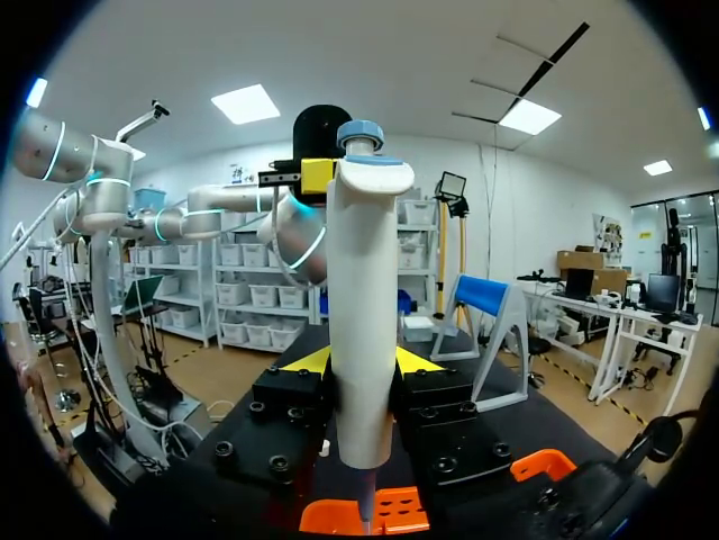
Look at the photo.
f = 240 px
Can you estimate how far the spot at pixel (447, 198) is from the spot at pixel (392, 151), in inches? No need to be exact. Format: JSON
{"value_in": 44}

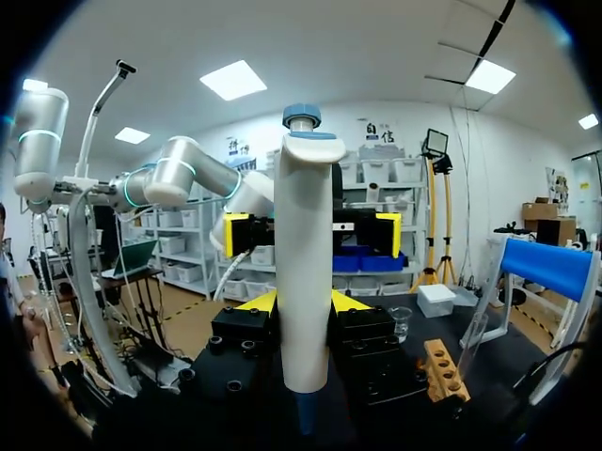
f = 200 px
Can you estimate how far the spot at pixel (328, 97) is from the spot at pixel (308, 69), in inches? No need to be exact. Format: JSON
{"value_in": 26}

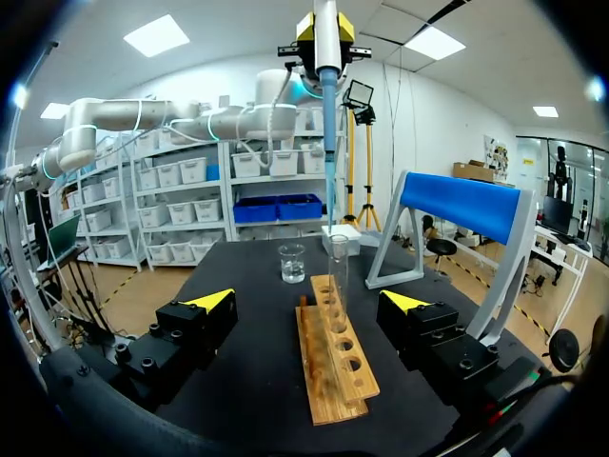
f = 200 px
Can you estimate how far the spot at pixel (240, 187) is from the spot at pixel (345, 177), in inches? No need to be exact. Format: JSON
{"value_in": 49}

